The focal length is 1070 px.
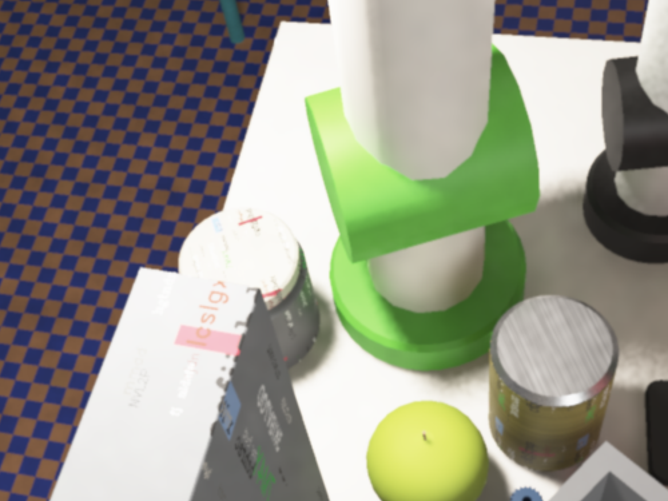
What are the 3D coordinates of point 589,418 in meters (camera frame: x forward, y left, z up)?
(0.645, -0.153, -0.101)

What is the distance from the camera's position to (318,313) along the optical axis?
77.4 centimetres

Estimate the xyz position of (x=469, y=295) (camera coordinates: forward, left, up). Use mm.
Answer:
(744, -94, -32)

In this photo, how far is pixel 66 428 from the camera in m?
1.630

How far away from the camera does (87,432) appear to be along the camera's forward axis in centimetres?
44.6

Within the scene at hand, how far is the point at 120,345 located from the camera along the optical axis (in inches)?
18.41

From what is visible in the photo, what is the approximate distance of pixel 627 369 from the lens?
0.740 metres

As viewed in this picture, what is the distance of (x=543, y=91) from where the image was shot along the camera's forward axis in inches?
34.68

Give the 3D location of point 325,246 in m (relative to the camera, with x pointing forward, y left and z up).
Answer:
(0.823, 0.007, 0.003)

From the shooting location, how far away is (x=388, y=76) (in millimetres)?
534

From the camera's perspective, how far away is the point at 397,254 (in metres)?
0.687

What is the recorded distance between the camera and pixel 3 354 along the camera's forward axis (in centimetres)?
171.5
